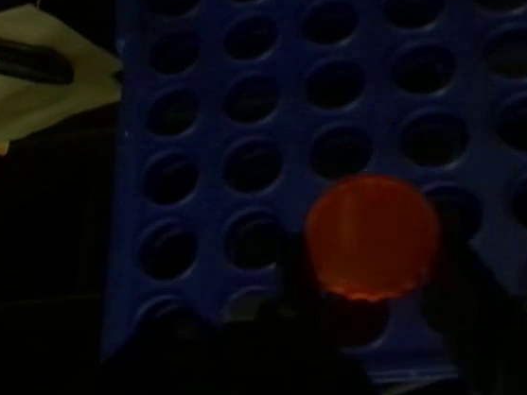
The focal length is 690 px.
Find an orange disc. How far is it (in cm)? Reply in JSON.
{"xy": [370, 220], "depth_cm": 15.9}
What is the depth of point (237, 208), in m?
0.264
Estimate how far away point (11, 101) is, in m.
0.455
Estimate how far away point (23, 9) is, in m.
0.379
